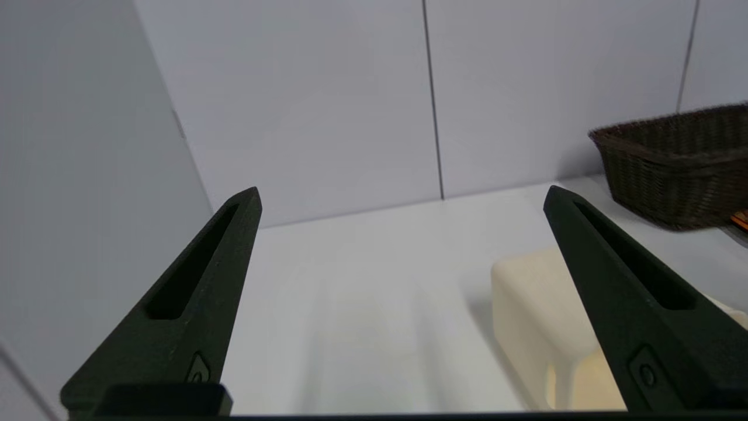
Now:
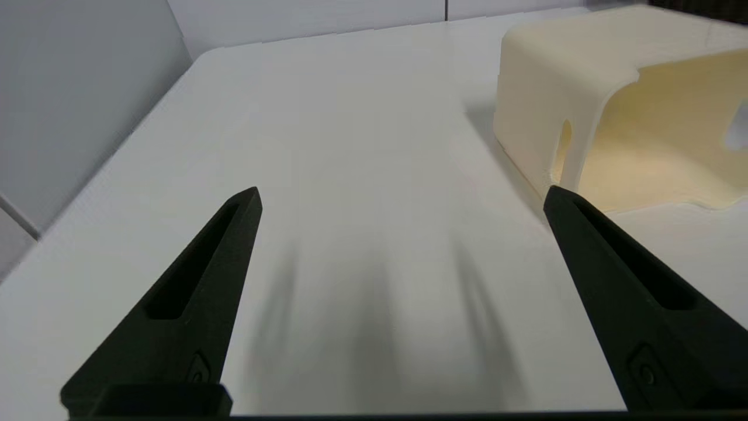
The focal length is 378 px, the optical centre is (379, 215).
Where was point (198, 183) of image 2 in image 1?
[238, 395]
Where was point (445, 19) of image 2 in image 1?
[442, 197]
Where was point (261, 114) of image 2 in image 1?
[289, 311]
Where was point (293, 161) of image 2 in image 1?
[321, 367]
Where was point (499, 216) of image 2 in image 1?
out of view
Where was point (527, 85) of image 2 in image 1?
[516, 316]
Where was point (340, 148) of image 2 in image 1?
[362, 351]
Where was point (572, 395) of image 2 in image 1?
out of view
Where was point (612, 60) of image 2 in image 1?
[577, 317]
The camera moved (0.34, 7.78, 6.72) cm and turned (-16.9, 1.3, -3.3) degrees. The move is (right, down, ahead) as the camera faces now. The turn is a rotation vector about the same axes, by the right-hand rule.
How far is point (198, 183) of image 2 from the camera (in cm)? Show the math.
Same point in image 1: (238, 395)
Lens distortion: small
Corrected for the turn = (238, 395) rotated by (16.9, -1.3, 3.3) degrees = (234, 265)
Disparity in y = 265 - 183 = 82 px
Pixels from centre = 265 - 215 = 50 px
Depth = (focal length × move down - pixels from centre × move ahead) / disparity = (378 × 7.78 - 50 × 6.72) / 82 = (2940.84 - 336) / 82 = 2604.84 / 82 = 31.8 cm
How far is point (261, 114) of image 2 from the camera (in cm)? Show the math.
Same point in image 1: (289, 311)
Lens distortion: small
Corrected for the turn = (289, 311) rotated by (16.9, -1.3, 3.3) degrees = (280, 192)
Disparity in y = 192 - 114 = 78 px
Pixels from centre = 192 - 215 = -23 px
Depth = (focal length × move down - pixels from centre × move ahead) / disparity = (378 × 7.78 - (-23) × 6.72) / 78 = (2940.84 - (-154.56)) / 78 = 3095.4 / 78 = 39.7 cm
